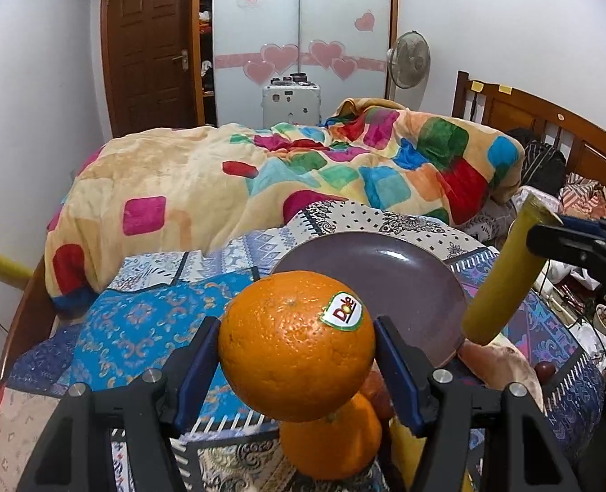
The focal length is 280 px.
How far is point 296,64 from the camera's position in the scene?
169.8 centimetres

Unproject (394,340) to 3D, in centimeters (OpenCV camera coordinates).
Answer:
(3.4, 3.5, 9.5)

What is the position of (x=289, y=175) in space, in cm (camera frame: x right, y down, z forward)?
(-2.6, -13.6, 52.2)

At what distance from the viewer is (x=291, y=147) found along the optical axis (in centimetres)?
87.1

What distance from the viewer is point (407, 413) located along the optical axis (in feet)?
0.220

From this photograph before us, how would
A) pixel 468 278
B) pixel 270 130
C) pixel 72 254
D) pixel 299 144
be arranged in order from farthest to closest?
pixel 270 130 > pixel 299 144 > pixel 72 254 > pixel 468 278

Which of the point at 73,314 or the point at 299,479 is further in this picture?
the point at 73,314

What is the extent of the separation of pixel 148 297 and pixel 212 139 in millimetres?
655

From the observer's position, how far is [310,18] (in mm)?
1499

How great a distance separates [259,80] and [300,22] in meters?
0.549

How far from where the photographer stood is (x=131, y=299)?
0.866 feet

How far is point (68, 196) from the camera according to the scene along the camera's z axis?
46.8 cm

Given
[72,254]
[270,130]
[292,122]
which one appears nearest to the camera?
[72,254]

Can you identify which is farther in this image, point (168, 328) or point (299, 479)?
point (168, 328)

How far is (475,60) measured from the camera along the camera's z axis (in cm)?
112.2

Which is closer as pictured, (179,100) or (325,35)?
(325,35)

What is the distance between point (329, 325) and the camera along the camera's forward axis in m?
0.092

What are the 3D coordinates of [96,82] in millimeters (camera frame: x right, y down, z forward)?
(-1857, -1495, 1640)

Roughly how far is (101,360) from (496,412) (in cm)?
29.1

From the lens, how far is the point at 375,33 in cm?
165.6

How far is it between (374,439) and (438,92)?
202.5 cm

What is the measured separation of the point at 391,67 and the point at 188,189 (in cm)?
154.8

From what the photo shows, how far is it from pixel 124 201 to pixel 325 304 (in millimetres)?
530
